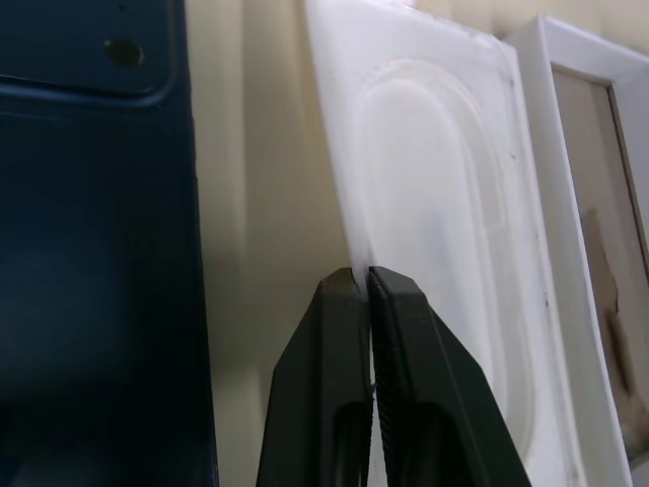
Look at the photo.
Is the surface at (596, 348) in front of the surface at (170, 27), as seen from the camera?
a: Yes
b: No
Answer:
b: No
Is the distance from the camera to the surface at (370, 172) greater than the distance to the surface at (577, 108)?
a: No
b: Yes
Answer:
a: No
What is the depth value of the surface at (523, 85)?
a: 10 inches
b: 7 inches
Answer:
b: 7 inches
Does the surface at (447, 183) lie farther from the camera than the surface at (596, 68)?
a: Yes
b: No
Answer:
b: No
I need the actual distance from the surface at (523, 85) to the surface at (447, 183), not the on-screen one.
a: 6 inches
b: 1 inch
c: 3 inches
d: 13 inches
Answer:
c: 3 inches
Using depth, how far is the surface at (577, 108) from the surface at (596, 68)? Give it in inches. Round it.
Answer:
1 inch
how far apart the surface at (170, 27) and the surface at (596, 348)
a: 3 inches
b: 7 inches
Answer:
b: 7 inches
